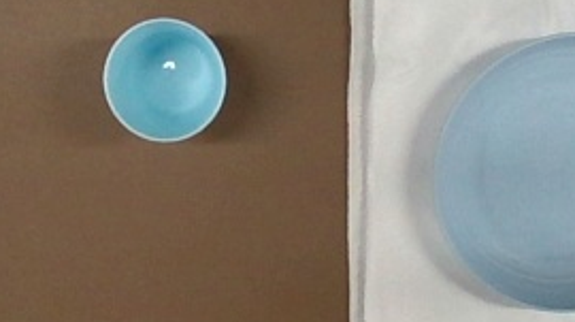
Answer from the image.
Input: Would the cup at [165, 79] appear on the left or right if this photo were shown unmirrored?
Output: left
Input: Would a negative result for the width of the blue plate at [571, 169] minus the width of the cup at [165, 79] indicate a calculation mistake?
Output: yes
